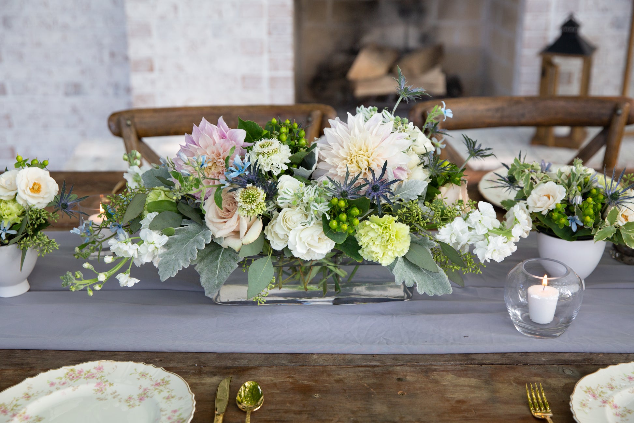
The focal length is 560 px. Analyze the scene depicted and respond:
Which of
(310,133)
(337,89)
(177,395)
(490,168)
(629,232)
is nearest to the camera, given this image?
(177,395)

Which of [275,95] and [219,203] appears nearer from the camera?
[219,203]

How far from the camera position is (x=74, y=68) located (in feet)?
10.4

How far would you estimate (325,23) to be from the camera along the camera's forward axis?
10.6 ft

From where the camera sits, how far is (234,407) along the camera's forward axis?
0.71 m

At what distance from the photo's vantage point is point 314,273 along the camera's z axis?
87 cm

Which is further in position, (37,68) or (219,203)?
(37,68)

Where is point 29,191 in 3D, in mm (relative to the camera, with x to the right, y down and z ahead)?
(-441, -31, 867)

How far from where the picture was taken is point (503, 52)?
3137mm

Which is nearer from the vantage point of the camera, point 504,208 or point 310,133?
point 504,208

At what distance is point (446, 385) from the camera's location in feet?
2.43

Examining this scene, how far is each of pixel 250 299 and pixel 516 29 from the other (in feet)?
8.57

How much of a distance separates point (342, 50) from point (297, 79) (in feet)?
1.01

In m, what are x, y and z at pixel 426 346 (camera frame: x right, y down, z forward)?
(0.16, 0.19, 0.81)

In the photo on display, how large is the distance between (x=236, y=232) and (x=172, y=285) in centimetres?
25

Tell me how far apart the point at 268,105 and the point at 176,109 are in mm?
272

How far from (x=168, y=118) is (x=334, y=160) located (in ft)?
3.25

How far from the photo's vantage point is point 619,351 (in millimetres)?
799

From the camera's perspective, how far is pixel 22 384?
73 cm

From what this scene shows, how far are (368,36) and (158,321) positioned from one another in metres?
2.71

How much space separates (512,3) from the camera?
9.78ft

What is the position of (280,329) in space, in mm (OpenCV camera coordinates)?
(-54, 178, 850)

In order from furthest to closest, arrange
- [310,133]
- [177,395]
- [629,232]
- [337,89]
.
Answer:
[337,89]
[310,133]
[629,232]
[177,395]
